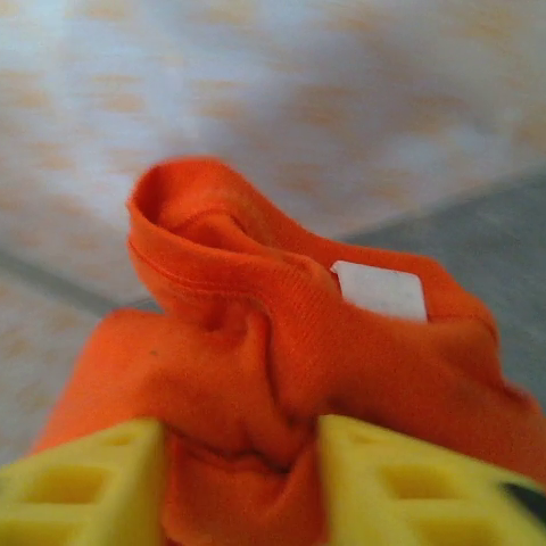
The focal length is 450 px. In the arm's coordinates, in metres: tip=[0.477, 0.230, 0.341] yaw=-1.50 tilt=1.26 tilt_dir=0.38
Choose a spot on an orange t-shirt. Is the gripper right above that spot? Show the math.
Orange t-shirt: pixel (256, 349)
Spot straight below the gripper: (244, 436)
Gap right in the picture ~ 0.006 m
Gap up in the picture ~ 0.017 m
Picture right, in the arm's axes = (cos(yaw), sin(yaw)) = (cos(-1.50), sin(-1.50)) = (0.071, -0.997)
Picture up, in the arm's axes = (-sin(yaw), cos(yaw)) = (0.997, 0.071)
Move = gap right * picture right + gap up * picture up = 0.006 * (0.071, -0.997) + 0.017 * (0.997, 0.071) = (0.017, -0.005) m
New position = tip + move = (0.477, 0.230) + (0.017, -0.005) = (0.494, 0.225) m
Length of the move = sqrt(0.017**2 + (-0.005)**2) = 0.018 m
Lined up (within 0.02 m)? 0.018 < 0.02, so yes
